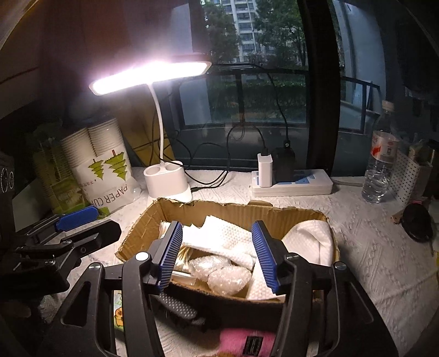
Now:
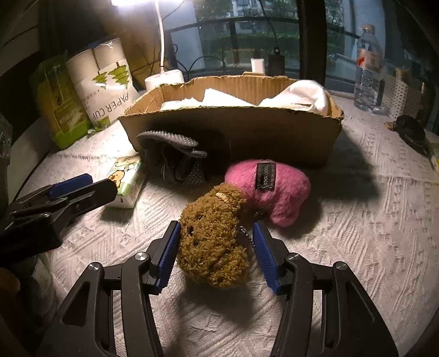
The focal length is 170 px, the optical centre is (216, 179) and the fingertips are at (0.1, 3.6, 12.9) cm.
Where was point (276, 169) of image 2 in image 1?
[262, 342]
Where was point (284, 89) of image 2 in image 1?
[291, 227]
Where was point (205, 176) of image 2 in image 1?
[202, 330]
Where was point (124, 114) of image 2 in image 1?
[121, 246]
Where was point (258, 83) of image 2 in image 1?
[263, 214]
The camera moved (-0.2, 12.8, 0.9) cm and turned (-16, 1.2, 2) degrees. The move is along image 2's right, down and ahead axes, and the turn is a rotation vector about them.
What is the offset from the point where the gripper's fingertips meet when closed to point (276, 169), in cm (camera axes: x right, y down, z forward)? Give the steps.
Match in image 1: (262, 342)
Lens distortion: too large to triangulate
Depth ≈ 13.1 cm
Right of the camera ≈ 4.8 cm
Down from the camera ≈ -0.8 cm
Offset = (right, down, depth) - fingertips = (4.8, -0.8, 13.1) - (0.1, 3.6, 12.9) = (4.7, -4.4, 0.2) cm
Between the fingers? no
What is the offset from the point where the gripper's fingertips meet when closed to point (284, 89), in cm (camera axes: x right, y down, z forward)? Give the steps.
Match in image 1: (291, 227)
Lens distortion: too large to triangulate
Depth ≈ 21.4 cm
Right of the camera ≈ 10.2 cm
Down from the camera ≈ -13.5 cm
Offset = (right, down, depth) - fingertips = (10.2, -13.5, 21.4) - (0.1, 3.6, 12.9) = (10.1, -17.1, 8.5) cm
Between the fingers? no
